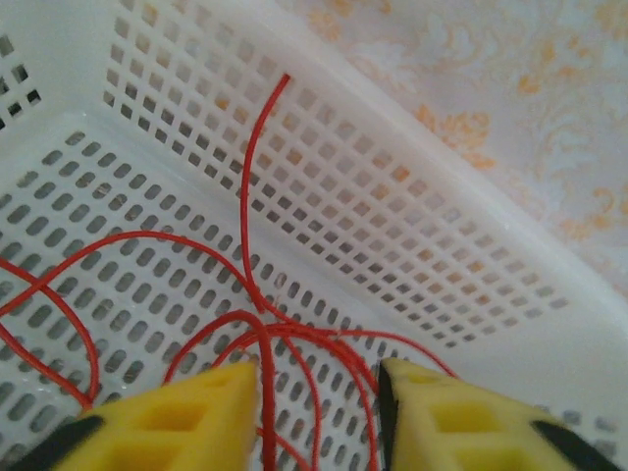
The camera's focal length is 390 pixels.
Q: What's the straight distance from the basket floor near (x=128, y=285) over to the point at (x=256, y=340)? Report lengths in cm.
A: About 7.0 cm.
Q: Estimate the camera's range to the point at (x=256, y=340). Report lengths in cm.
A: About 20.3 cm.
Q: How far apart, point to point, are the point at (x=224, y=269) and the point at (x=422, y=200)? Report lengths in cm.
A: About 11.0 cm.
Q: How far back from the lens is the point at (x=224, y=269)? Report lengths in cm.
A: About 21.1 cm.
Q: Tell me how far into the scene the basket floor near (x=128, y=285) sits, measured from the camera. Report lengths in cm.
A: About 18.8 cm.
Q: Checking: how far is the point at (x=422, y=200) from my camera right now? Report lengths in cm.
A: About 17.9 cm.
